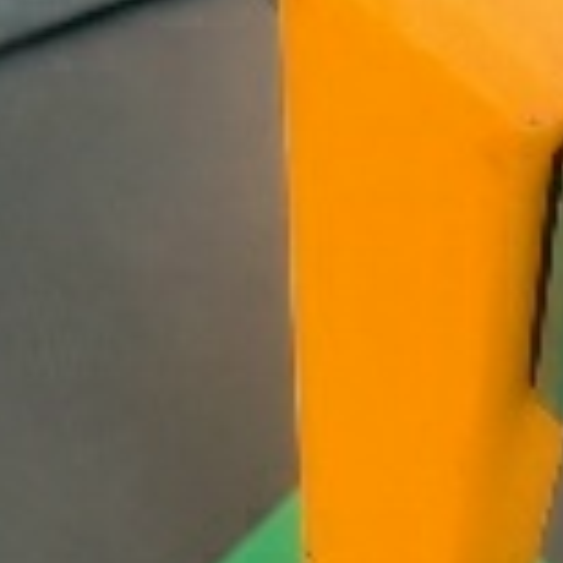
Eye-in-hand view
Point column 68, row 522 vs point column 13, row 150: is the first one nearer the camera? Yes
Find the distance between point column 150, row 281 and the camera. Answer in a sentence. The scene depth at point column 150, row 281 is 344 millimeters.
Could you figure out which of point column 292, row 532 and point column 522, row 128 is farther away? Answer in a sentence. In terms of distance to the camera, between point column 292, row 532 and point column 522, row 128 the larger belongs to point column 292, row 532.
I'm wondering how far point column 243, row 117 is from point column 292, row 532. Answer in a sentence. The distance from point column 292, row 532 to point column 243, row 117 is 194 millimeters.
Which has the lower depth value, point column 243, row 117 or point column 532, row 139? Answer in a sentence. In this photo, of point column 243, row 117 and point column 532, row 139, the one closer to the camera is point column 532, row 139.
